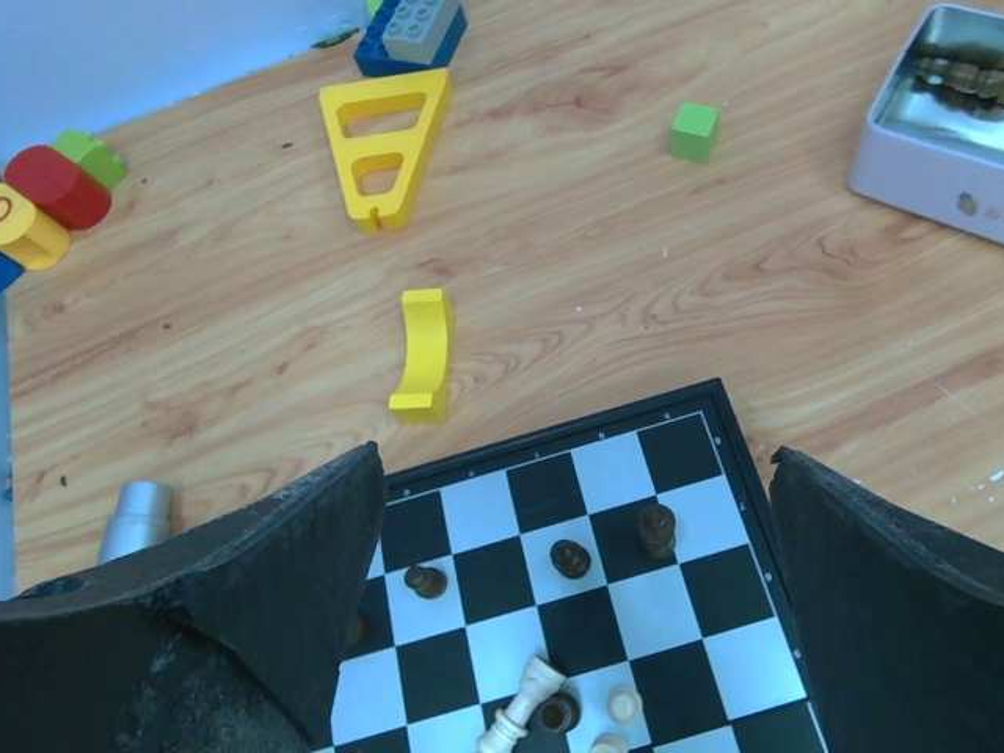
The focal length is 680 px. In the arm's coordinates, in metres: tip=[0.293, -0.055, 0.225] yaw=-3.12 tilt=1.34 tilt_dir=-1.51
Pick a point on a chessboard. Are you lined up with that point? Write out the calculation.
Chessboard: pixel (670, 626)
Spot straight below the gripper: (639, 592)
Offset right in the picture ~ 0.014 m
Offset up in the picture ~ -0.015 m
Picture right, in the arm's axes = (cos(yaw), sin(yaw)) = (cos(-3.12), sin(-3.12)) = (-1.000, -0.022)
Picture up, in the arm's axes = (-sin(yaw), cos(yaw)) = (0.022, -1.000)
Move = offset right * picture right + offset up * picture up = 0.014 * (-1.000, -0.022) + (-0.015) * (0.022, -1.000) = (-0.014, 0.015) m
Target = tip + move = (0.293, -0.055) + (-0.014, 0.015) = (0.279, -0.040) m
Distance to move = sqrt((-0.014)**2 + 0.015**2) = 0.021 m
Lined up (within 0.02 m)? 0.021 >= 0.02, so no
